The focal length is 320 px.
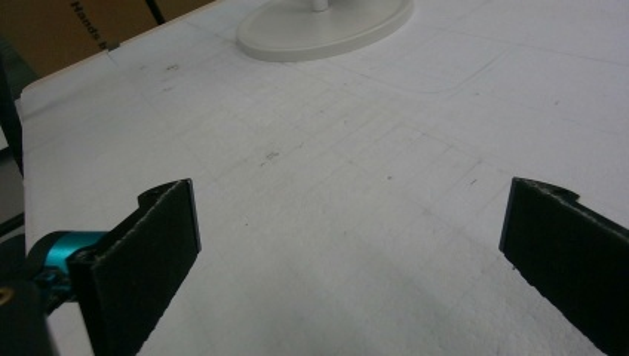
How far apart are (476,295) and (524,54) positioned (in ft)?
0.674

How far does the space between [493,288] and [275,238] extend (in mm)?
104

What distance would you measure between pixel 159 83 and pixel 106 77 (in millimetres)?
107

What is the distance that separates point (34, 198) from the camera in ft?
0.821

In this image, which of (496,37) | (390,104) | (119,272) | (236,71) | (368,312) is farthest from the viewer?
(236,71)

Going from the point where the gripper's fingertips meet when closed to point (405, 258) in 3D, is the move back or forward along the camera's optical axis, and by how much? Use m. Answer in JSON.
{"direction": "forward", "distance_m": 0.037}

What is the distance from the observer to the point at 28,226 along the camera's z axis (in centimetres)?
22.7

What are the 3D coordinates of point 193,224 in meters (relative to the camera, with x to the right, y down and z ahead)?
(-0.034, 0.013, 0.091)

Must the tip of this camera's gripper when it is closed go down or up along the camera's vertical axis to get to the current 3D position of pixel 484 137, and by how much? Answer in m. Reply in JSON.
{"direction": "up", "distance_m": 0.033}

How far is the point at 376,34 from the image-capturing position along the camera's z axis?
12.15 inches

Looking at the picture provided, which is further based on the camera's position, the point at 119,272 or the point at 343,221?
the point at 343,221

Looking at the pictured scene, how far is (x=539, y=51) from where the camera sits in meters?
0.243

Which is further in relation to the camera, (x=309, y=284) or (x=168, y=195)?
(x=309, y=284)

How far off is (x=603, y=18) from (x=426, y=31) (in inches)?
5.24

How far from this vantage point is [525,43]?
10.00 inches

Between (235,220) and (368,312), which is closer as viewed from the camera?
(368,312)

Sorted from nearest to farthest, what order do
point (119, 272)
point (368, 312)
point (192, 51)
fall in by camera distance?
point (119, 272) < point (368, 312) < point (192, 51)

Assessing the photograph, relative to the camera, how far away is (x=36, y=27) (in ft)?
4.860

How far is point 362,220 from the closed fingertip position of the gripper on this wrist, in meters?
0.061

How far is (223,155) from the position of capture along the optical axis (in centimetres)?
23.6

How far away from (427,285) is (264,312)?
0.073 m

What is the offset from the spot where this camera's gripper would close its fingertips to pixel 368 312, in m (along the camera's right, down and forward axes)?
(0.014, 0.049, 0.024)

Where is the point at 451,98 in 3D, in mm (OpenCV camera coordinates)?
(97, -56, 225)

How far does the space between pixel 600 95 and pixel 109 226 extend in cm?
32.1

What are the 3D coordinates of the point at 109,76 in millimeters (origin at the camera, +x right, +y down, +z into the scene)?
(-258, -128, 402)

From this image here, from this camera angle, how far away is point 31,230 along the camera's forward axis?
0.733 ft

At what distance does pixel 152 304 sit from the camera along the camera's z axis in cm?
7.0
